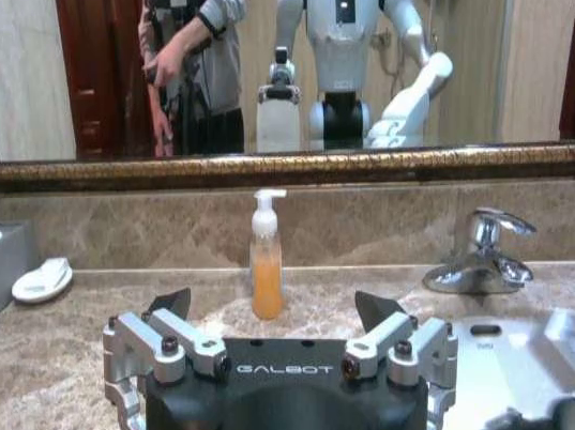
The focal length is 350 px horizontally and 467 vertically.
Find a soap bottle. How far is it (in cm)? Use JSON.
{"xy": [265, 249], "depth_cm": 49.3}
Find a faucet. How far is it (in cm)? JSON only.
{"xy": [479, 269], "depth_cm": 50.7}
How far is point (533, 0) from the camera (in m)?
1.720
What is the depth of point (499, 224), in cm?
47.7
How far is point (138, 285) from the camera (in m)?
0.580
